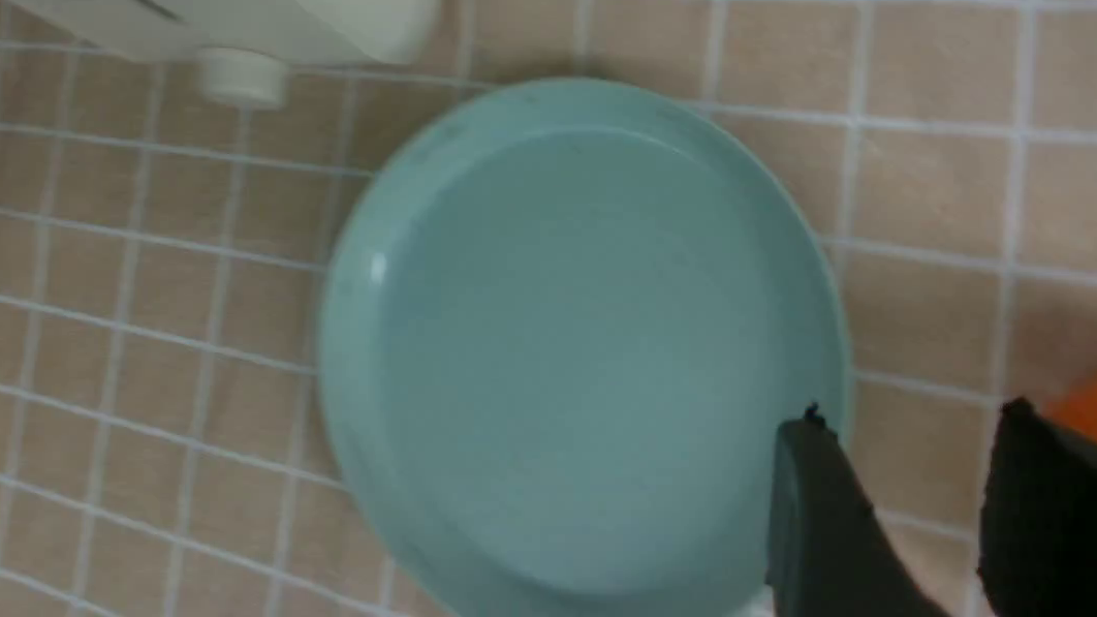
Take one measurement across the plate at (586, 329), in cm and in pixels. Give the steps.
True size ≈ 18.9 cm
Edge pixels: (320, 348), (847, 348)
Apparent size = 847 - 320 = 527 px
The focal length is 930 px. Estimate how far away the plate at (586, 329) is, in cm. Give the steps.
Depth = focal length × true size / apparent size = 930 × 18.9 / 527 = 33.4 cm
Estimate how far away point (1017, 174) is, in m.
0.293
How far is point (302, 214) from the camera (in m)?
0.387
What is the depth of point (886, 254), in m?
0.304
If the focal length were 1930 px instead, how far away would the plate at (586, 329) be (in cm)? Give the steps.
Depth = focal length × true size / apparent size = 1930 × 18.9 / 527 = 69.2 cm
